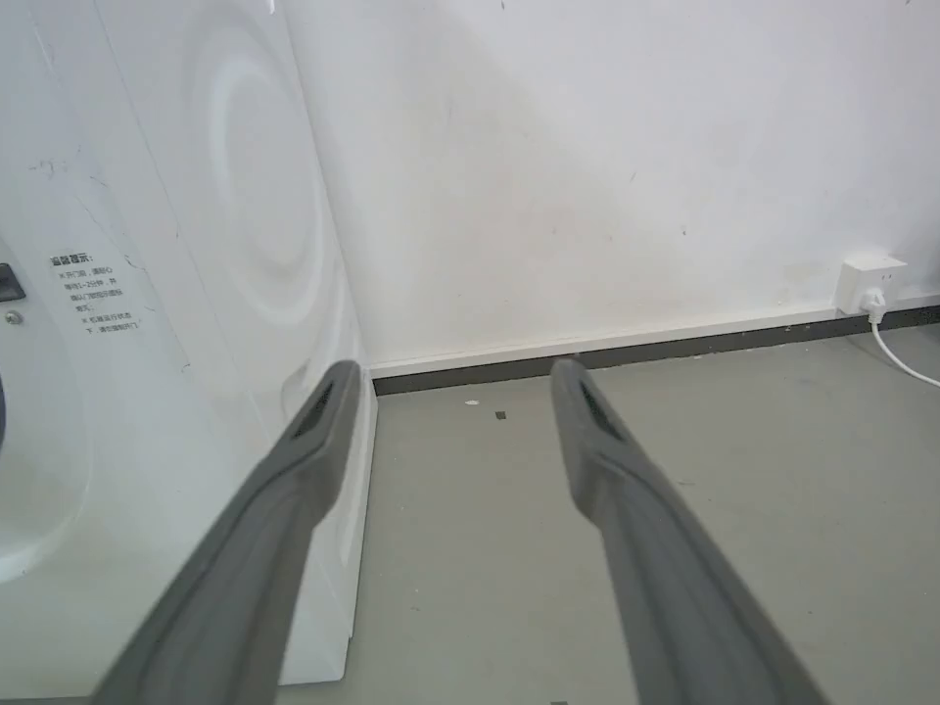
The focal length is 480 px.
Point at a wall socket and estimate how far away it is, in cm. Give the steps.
Location: (869, 270)
Opposite edges: (839, 278), (896, 292)
Size in pixels = √((896 − 839)² + (292 − 278)²) = 59 px
Real size ≈ 9.7 cm
Distance = focal length × real size ÷ size in pixels = 480 × 9.7 ÷ 59 = 78.9 cm
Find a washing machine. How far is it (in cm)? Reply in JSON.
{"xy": [90, 324], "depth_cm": 26.2}
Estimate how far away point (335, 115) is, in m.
0.672
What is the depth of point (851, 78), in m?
0.677
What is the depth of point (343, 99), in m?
0.662
